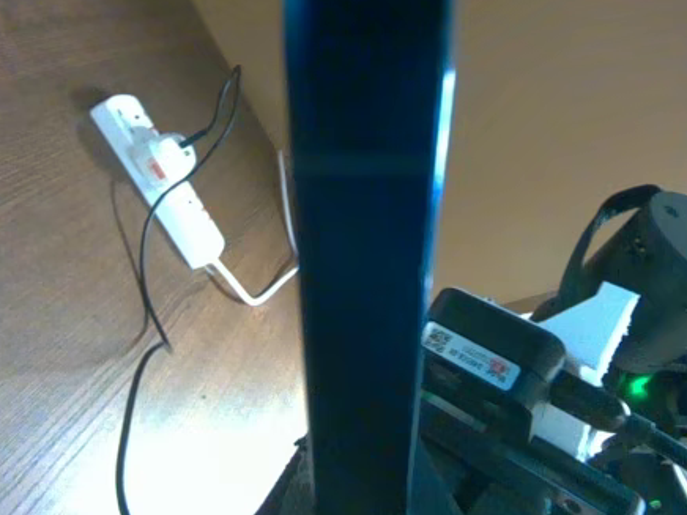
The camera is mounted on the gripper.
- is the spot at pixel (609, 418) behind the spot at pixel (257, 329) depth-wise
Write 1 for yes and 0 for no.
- 0
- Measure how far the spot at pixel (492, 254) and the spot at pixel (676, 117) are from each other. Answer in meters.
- 0.377 metres.
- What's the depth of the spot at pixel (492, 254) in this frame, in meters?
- 0.960 metres.
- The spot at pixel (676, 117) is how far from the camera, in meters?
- 0.804 metres.
